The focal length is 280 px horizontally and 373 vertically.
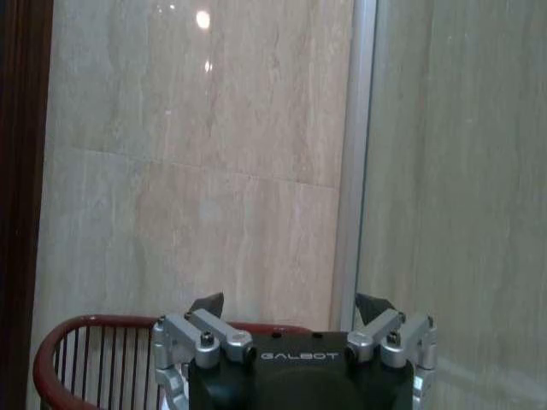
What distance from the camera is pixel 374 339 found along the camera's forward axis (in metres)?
0.138

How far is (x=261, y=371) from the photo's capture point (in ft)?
0.407

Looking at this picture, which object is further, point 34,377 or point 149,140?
point 149,140

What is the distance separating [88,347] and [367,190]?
51.0 centimetres

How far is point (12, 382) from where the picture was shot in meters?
0.414

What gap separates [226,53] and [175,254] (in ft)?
0.917

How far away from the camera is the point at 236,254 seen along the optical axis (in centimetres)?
49.7

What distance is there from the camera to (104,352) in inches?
17.63

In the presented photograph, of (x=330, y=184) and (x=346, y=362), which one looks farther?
(x=330, y=184)

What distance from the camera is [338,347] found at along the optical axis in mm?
140

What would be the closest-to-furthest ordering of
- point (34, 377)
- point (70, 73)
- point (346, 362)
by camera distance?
1. point (346, 362)
2. point (34, 377)
3. point (70, 73)

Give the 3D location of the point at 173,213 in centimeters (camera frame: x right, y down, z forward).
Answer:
(-17.7, 0.3, 47.3)

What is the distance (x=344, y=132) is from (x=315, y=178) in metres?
0.090

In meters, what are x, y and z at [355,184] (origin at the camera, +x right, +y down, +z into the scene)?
(0.145, -0.036, 0.508)

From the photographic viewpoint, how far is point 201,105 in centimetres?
48.1

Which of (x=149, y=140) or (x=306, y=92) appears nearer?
(x=149, y=140)

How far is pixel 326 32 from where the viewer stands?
0.529 meters

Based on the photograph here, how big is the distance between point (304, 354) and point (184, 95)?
430 mm

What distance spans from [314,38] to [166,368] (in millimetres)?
506

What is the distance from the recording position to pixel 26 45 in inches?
16.10

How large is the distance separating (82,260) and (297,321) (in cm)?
37.5

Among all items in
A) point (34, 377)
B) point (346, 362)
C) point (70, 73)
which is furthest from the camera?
point (70, 73)

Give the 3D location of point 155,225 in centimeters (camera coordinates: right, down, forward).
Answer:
(-20.6, 1.9, 46.7)
